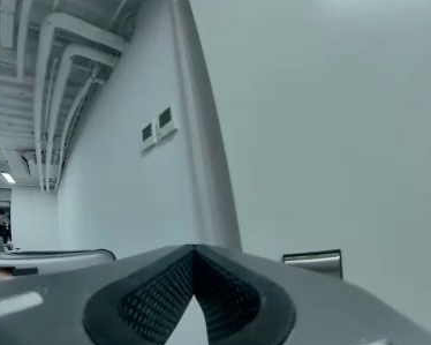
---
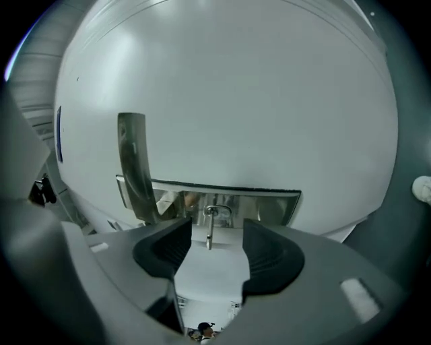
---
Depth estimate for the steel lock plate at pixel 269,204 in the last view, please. 13.2 cm
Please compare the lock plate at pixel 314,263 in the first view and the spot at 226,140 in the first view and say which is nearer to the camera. the lock plate at pixel 314,263 in the first view
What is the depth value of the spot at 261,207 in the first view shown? 22.7 cm
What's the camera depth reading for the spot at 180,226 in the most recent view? 7.0 cm
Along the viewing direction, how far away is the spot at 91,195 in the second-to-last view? 96.7 cm
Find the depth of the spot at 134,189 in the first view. 58.5 cm
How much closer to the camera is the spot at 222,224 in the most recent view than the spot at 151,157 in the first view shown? 39.0 cm
